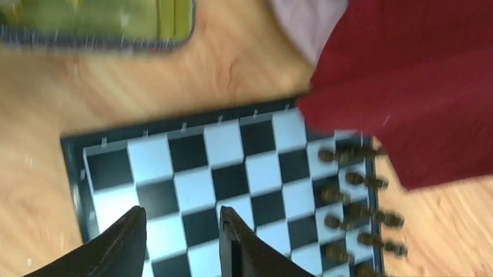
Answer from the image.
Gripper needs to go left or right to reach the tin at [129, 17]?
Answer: It's left for the tin at [129, 17].
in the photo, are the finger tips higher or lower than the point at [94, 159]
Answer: In the photo, the finger tips appear lower than the point at [94, 159].
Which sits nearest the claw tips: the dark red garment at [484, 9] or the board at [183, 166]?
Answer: The board.
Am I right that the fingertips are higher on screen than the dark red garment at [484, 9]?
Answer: No.
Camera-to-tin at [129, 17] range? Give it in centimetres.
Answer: Estimated at 29.4 cm.
